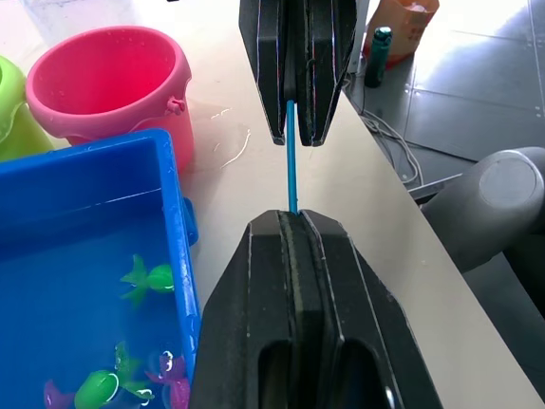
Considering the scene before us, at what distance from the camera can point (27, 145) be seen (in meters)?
0.27

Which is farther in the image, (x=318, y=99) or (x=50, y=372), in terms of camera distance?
(x=50, y=372)

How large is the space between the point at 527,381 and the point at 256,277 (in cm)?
24.6

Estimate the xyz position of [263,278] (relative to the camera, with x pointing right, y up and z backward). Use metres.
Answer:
(-0.002, -0.013, -0.064)

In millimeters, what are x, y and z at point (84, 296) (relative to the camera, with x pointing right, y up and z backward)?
(-124, -61, -249)

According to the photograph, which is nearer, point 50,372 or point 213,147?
point 50,372

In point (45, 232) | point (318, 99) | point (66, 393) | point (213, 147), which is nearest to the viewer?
point (318, 99)

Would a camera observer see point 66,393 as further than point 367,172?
No

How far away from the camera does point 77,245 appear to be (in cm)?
27.3

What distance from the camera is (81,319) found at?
0.24 metres

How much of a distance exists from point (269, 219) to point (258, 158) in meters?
0.26

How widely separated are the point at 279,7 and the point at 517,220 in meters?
0.38

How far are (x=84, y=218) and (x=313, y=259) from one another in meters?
0.24

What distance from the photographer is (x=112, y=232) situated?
0.905 ft

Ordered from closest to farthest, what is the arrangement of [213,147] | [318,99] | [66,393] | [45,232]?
[318,99] → [66,393] → [45,232] → [213,147]

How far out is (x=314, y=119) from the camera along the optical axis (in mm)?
103

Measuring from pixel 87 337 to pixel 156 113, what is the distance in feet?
0.49

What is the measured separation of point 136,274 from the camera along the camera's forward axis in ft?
0.83

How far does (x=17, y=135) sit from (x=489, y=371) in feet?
1.16

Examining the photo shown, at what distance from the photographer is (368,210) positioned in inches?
11.93

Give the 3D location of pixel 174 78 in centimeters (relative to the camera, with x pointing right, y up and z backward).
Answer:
(-6.9, 8.8, -26.2)

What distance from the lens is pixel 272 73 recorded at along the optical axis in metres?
0.11

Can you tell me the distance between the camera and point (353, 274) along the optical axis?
0.213 feet
